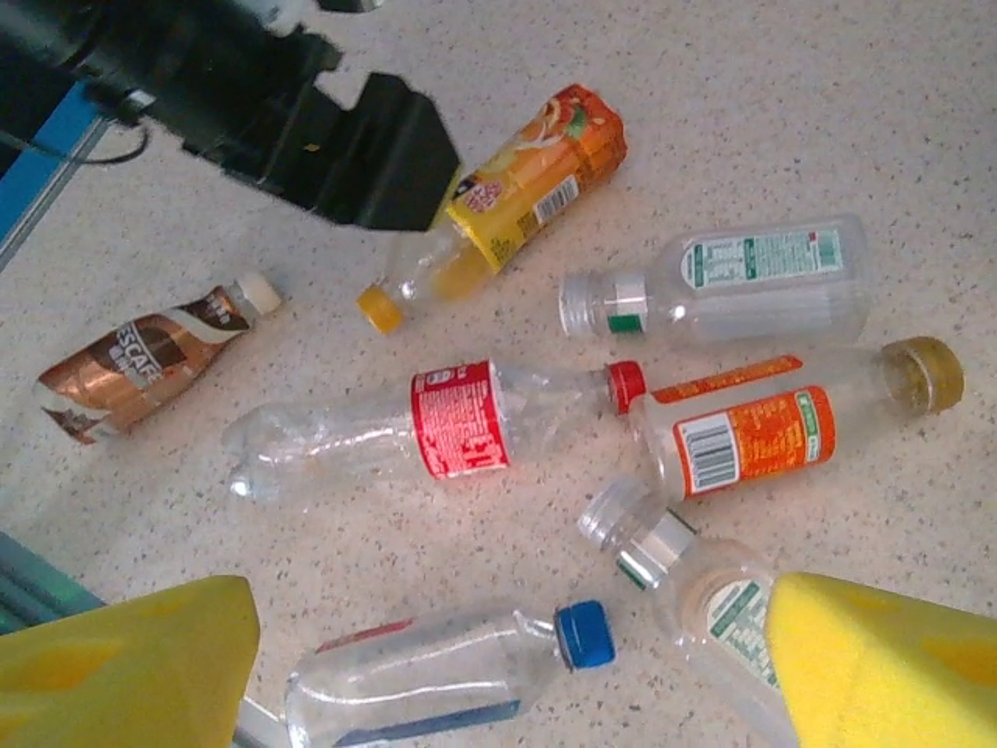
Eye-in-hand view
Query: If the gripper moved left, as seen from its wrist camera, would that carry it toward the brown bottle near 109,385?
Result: yes
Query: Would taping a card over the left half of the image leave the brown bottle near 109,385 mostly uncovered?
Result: no
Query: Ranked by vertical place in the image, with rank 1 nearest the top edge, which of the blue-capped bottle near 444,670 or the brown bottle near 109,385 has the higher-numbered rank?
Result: the blue-capped bottle
